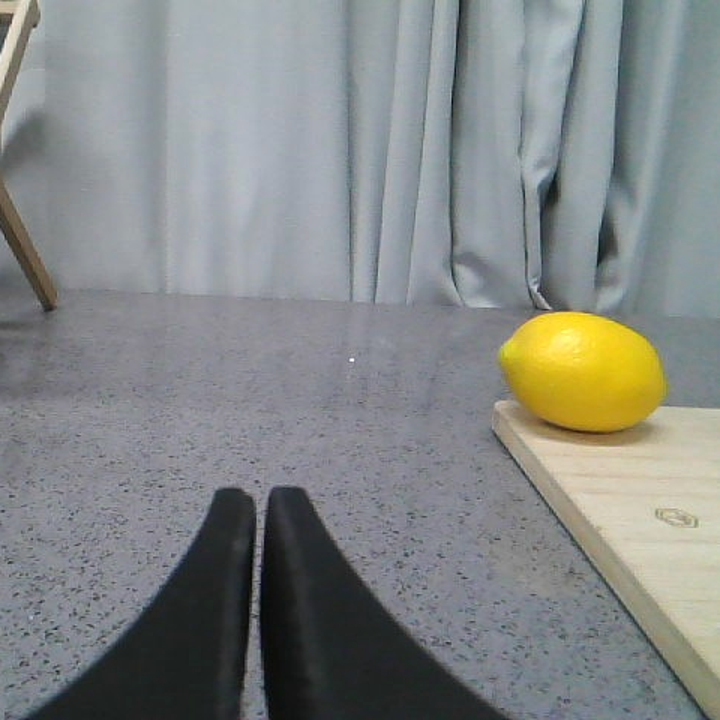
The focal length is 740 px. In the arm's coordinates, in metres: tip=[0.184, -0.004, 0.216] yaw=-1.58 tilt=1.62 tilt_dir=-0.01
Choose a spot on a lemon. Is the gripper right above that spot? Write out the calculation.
Lemon: pixel (579, 368)
Going straight down, the gripper lands: below the picture
Offset right in the picture ≈ 0.163 m
Offset up in the picture ≈ 0.242 m
Picture right, in the arm's axes = (cos(yaw), sin(yaw)) = (cos(-1.58), sin(-1.58)) = (-0.009, -1.000)
Picture up, in the arm's axes = (-sin(yaw), cos(yaw)) = (1.000, -0.009)
Move = offset right * picture right + offset up * picture up = 0.163 * (-0.009, -1.000) + 0.242 * (1.000, -0.009) = (0.241, -0.165) m
Target = tip + move = (0.184, -0.004) + (0.241, -0.165) = (0.425, -0.169) m
Length of the move = sqrt(0.241^2 + (-0.165)^2) = 0.292 m
Lined up (within 0.02 m)? 0.292 >= 0.02, so no
